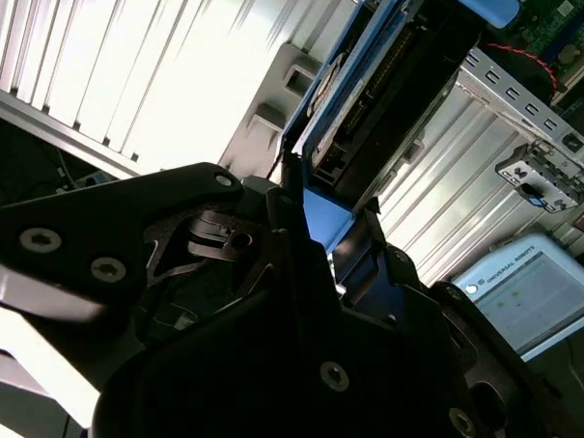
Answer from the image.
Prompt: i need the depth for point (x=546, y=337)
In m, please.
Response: 0.618 meters

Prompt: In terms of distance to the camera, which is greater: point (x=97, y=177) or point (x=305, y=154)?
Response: point (x=97, y=177)

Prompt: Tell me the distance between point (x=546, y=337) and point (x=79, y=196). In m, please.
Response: 0.737 meters

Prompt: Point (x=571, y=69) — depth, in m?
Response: 0.417 meters

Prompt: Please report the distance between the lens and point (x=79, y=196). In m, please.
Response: 0.081 meters

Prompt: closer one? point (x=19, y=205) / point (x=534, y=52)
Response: point (x=19, y=205)

